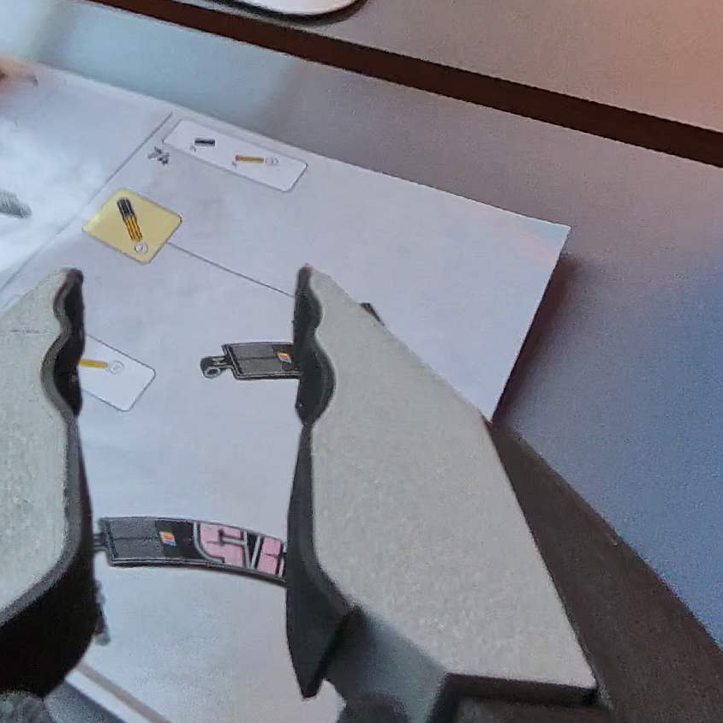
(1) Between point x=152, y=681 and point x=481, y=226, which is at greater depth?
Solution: Point x=481, y=226 is the farther one.
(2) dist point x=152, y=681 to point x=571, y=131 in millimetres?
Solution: approx 247 millimetres
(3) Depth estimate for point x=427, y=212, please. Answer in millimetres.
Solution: Approximately 250 millimetres.
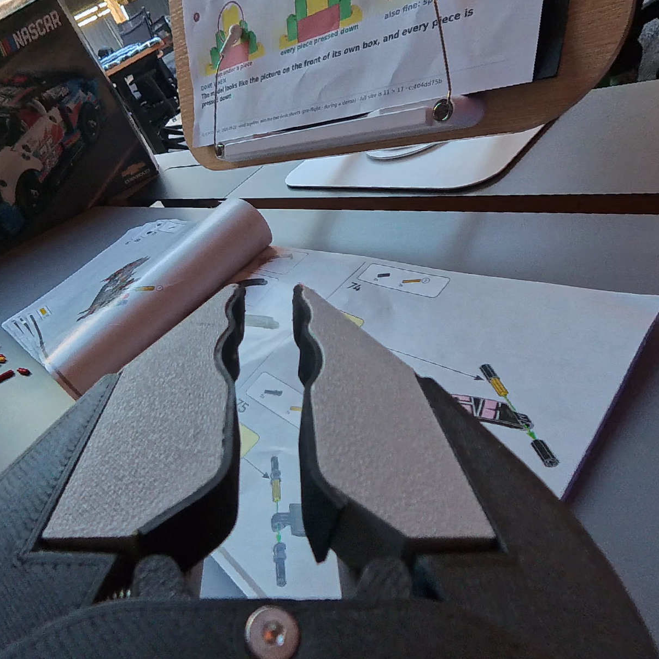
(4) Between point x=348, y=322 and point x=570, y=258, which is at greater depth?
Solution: Point x=570, y=258 is the farther one.
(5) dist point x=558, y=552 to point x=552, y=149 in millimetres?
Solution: approx 338 millimetres
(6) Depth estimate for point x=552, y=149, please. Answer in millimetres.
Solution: Approximately 339 millimetres.
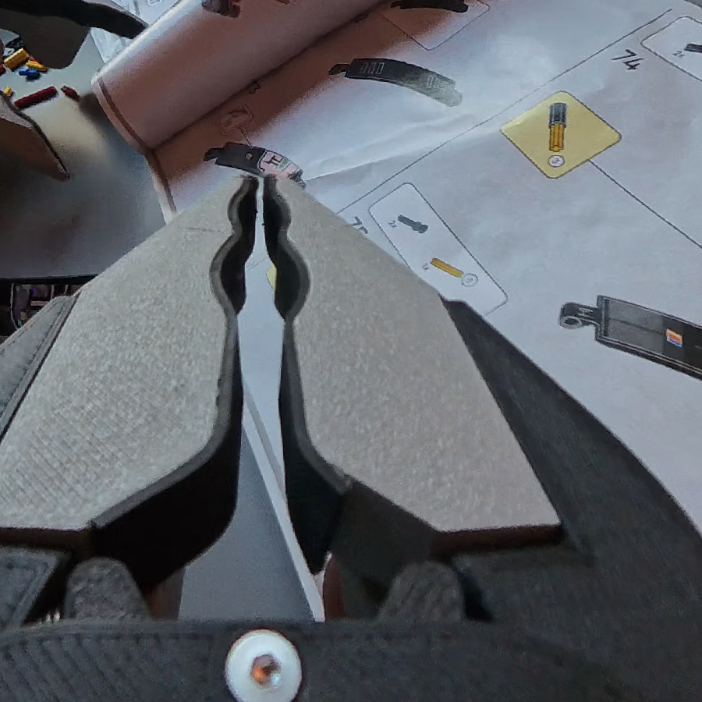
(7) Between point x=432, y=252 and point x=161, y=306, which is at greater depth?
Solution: Point x=432, y=252 is the farther one.
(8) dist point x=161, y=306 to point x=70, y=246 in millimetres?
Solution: approx 203 millimetres
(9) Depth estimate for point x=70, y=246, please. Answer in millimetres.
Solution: Approximately 263 millimetres.
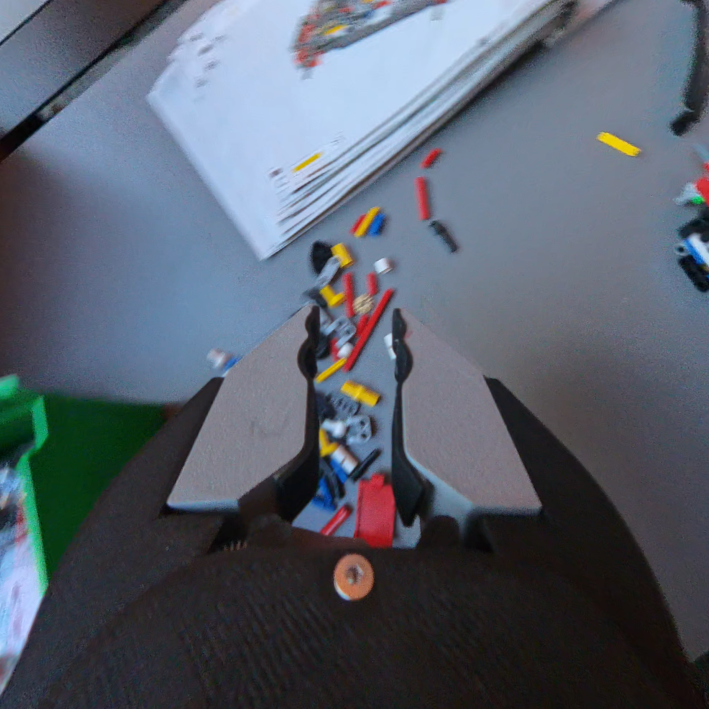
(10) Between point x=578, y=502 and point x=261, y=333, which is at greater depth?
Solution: Point x=261, y=333 is the farther one.
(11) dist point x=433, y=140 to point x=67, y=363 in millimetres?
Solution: approx 327 millimetres
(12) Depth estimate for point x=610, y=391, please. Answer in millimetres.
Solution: Approximately 202 millimetres.
